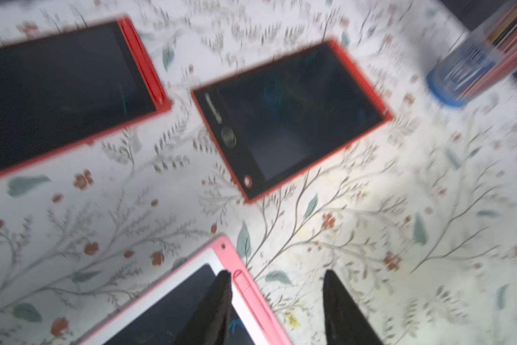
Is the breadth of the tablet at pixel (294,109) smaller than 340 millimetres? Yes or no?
Yes
